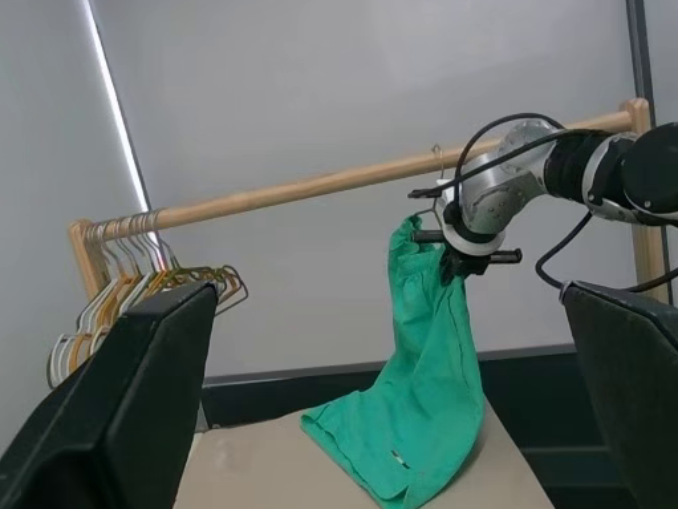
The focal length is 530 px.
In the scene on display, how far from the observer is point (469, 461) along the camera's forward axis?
1.698 ft

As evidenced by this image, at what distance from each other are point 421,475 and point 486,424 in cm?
10.7

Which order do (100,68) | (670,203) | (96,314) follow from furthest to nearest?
(100,68), (96,314), (670,203)

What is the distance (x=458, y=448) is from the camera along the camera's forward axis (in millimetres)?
526

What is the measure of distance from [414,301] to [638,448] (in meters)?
0.57

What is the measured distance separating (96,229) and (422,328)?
0.47 meters

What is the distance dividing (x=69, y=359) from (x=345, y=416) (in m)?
0.35

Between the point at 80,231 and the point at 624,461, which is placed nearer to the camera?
the point at 624,461

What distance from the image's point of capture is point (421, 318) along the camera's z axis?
65.0 centimetres

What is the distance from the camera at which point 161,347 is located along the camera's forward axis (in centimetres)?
7.4

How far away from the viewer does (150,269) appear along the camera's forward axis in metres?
0.75

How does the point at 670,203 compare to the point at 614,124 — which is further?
the point at 614,124

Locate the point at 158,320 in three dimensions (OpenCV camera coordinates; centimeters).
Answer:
(-2.7, 1.0, 7.7)

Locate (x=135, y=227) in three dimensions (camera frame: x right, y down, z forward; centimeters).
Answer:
(-28.4, -3.7, 73.0)

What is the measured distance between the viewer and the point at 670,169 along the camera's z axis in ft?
1.16

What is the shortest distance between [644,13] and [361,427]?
44.12 inches

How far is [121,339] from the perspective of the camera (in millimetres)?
73

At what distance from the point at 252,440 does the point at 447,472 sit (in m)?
0.28

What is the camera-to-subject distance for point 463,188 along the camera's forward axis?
0.53m

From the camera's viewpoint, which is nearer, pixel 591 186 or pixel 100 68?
pixel 591 186

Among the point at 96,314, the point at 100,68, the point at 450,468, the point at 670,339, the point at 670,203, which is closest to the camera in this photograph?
the point at 670,339

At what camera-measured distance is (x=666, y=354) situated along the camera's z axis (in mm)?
72

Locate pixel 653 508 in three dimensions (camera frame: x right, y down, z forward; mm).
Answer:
(49, 40, 79)
